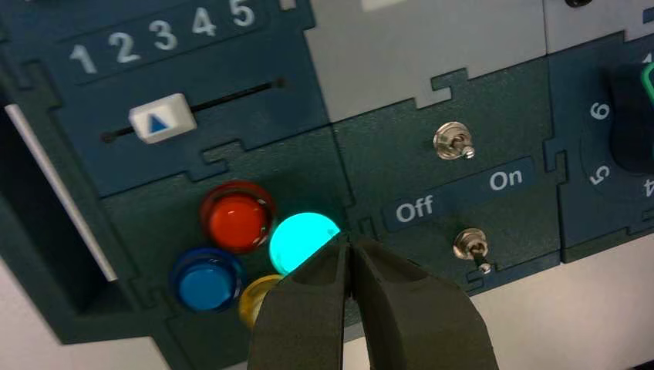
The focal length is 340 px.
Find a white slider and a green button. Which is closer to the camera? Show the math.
White slider: at (163, 119), depth: about 11.5 cm
Green button: at (300, 240), depth: about 14.8 cm
Compare the depths: 11.5 < 14.8
Answer: white slider
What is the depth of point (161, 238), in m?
0.14
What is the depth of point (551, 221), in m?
0.17
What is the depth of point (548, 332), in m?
0.31
